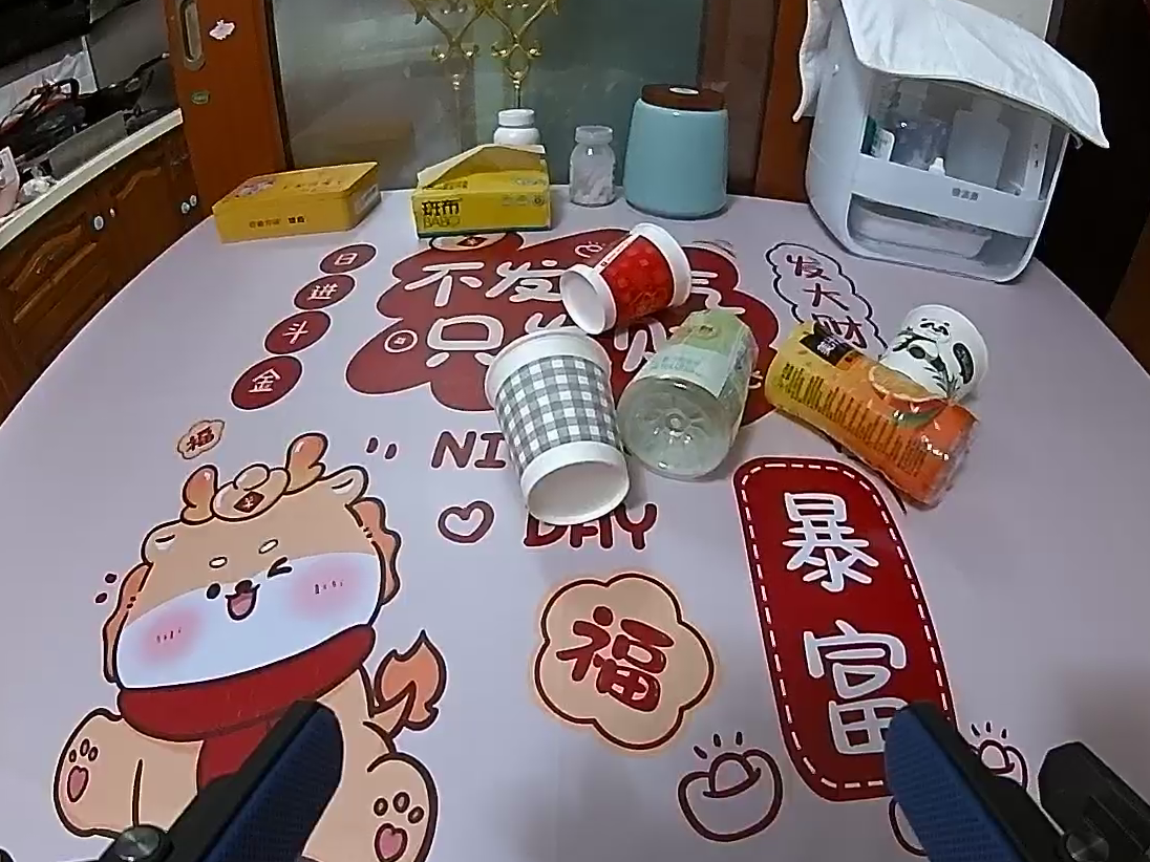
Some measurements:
Comparing how far the white panda cup seen at column 939, row 346 and the white organiser box are from the camera, the nearer is the white panda cup.
The real-world length of the red cup seen at column 642, row 276 comes to approximately 0.10 meters.
Along the camera's viewing axis, the teal canister is 0.55 meters out.
